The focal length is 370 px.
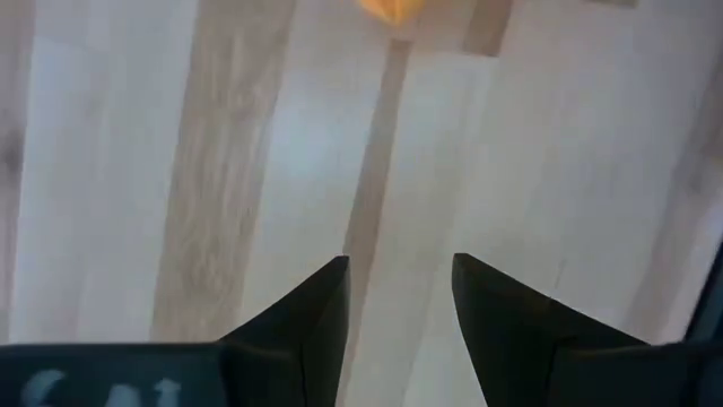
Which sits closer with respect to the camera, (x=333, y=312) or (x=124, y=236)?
(x=333, y=312)

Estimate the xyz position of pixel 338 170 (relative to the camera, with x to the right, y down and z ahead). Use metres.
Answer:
(-0.012, -0.017, 0.164)

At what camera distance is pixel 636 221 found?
0.147m

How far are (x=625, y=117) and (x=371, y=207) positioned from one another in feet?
0.355

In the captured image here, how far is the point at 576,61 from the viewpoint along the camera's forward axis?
0.470ft

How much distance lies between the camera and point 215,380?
0.117 ft

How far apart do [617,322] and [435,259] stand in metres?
0.080

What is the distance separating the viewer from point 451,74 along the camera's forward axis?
0.495ft

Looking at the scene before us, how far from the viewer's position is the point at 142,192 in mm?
181

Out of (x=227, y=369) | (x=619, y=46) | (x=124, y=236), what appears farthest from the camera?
(x=124, y=236)

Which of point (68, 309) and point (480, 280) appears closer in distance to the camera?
point (480, 280)

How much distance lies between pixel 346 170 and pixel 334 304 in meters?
0.092

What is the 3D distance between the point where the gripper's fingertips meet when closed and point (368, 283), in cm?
6.1

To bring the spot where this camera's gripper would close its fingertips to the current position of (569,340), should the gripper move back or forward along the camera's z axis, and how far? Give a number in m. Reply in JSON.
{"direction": "back", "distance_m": 0.052}

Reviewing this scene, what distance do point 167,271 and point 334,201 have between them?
0.312 ft

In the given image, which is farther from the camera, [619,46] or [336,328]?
[619,46]

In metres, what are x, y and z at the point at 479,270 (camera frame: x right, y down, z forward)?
(0.029, 0.016, 0.091)

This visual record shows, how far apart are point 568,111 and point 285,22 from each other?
0.409 ft

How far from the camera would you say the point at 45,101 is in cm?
18.3

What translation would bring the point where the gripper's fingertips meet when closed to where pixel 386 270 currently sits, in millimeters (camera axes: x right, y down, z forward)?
(0, 10, 56)

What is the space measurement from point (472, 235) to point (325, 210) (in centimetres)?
6.6

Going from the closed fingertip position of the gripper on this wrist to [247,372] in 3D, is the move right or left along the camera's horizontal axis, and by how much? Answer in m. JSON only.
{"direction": "left", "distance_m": 0.022}

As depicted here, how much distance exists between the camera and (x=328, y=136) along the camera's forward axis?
162 millimetres

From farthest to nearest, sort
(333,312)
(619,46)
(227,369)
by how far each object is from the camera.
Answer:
(619,46) → (333,312) → (227,369)

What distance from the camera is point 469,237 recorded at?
0.520 ft

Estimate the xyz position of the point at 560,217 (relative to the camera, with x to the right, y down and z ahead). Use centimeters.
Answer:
(8.2, 0.4, 15.1)

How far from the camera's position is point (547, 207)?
0.152m
